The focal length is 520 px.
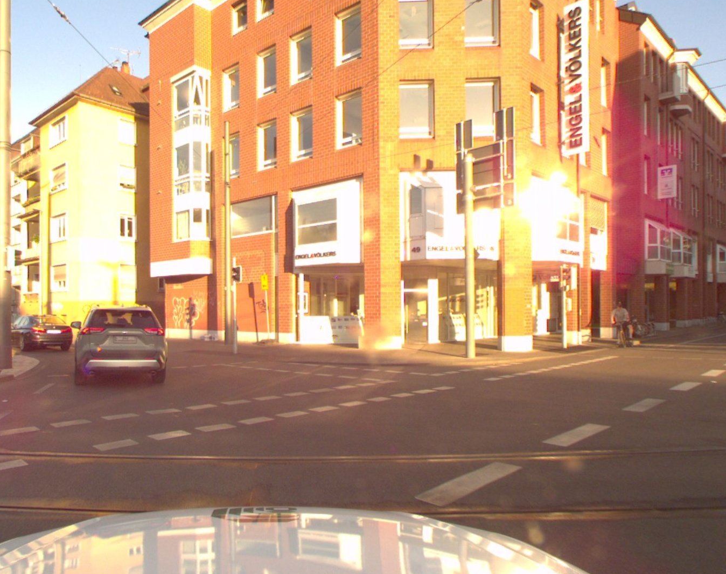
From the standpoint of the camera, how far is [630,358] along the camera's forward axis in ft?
59.1

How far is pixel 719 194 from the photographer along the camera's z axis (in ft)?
157

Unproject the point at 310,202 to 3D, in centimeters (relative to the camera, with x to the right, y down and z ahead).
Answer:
(-224, -333, 2103)

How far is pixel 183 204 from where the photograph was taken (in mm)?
25045

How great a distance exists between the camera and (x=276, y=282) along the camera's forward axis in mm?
23085

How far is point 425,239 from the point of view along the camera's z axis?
19.6 metres

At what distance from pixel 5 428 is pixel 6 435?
0.35 metres

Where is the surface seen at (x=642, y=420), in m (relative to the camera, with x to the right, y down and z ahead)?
(3.53, 1.75, 7.80)

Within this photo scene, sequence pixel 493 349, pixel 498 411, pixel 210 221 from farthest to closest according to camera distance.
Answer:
pixel 210 221 → pixel 493 349 → pixel 498 411

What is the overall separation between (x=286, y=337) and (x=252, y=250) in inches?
173

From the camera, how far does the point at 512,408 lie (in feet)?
27.6

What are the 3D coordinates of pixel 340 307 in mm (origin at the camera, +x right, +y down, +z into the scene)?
(-1348, 1019, 26708)

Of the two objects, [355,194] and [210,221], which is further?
[210,221]

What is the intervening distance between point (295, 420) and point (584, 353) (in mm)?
15574

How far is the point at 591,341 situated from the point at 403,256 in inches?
388

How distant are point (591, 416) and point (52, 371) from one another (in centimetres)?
1124

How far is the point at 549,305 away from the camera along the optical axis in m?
30.9

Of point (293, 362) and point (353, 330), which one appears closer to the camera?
point (293, 362)

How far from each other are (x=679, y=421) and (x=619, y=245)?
22.8m

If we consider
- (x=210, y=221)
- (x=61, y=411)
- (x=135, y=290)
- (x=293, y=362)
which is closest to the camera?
(x=61, y=411)

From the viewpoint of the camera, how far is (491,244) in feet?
66.1

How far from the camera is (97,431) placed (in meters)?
5.78

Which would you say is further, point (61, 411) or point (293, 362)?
point (293, 362)
